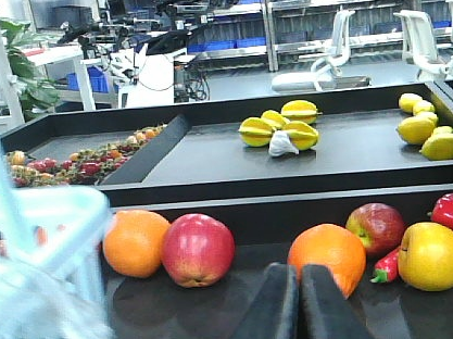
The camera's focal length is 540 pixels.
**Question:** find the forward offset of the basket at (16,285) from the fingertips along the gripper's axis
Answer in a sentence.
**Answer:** Looking down the gripper's axis, the fingertips are behind the basket at (16,285) by 16.2 centimeters.

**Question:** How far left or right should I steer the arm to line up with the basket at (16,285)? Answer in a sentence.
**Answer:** The left/right gap between the gripper fingers and the basket at (16,285) measures 15.9 centimeters to the left.

